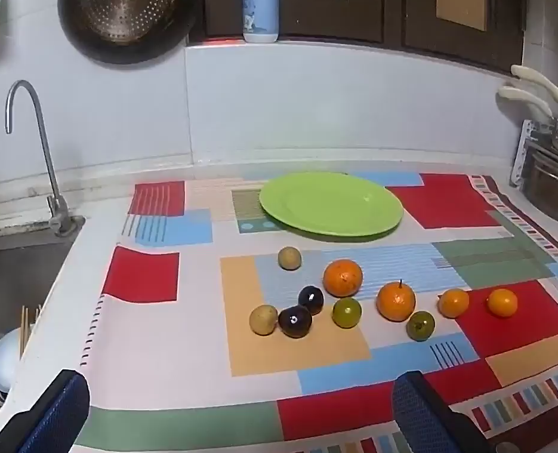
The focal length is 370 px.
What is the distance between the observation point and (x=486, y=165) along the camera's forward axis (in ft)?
2.374

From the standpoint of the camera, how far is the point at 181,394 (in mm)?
263

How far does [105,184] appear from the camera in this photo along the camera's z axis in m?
0.585

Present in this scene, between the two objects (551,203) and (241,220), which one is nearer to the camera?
(241,220)

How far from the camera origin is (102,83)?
0.518 metres

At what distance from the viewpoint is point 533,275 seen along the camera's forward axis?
432mm

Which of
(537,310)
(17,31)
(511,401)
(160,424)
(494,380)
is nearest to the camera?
(160,424)

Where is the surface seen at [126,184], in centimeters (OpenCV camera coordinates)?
(-26.1, -7.7, 59.4)

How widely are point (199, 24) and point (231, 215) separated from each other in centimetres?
34.9

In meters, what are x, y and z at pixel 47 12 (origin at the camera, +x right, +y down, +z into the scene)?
(-0.355, -0.363, 0.431)

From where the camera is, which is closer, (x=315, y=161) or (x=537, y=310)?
(x=537, y=310)

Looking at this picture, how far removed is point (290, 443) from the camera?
232 mm

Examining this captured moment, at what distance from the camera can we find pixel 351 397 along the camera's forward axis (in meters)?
0.269

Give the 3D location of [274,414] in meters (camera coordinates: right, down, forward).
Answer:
(-0.001, 0.143, 0.254)

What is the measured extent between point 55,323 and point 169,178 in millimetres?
342

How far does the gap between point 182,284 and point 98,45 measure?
0.387 metres

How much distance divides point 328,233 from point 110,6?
45.3cm

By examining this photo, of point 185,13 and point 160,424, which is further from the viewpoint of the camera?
point 185,13

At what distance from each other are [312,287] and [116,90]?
1.463 ft

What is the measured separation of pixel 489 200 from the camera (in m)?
0.648

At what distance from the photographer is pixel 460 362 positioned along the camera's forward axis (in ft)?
0.988

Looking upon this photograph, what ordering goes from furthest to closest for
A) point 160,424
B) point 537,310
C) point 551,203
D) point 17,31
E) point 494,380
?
point 551,203, point 17,31, point 537,310, point 494,380, point 160,424

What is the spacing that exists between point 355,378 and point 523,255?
380 millimetres
